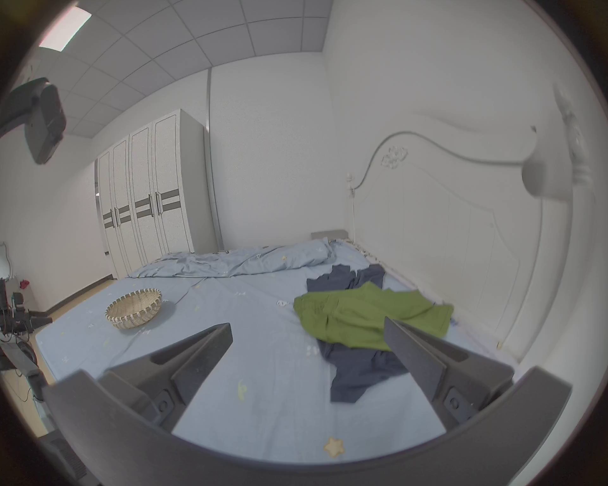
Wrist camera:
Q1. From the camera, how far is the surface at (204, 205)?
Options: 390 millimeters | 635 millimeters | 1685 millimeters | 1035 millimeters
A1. 1685 millimeters

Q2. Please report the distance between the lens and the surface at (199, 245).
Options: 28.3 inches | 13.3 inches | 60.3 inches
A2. 60.3 inches

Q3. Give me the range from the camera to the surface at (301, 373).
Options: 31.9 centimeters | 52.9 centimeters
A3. 31.9 centimeters

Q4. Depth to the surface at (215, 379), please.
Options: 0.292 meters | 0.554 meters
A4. 0.292 meters

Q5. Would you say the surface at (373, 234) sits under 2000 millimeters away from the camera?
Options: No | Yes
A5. Yes

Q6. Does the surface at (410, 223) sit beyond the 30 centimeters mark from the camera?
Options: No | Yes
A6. Yes

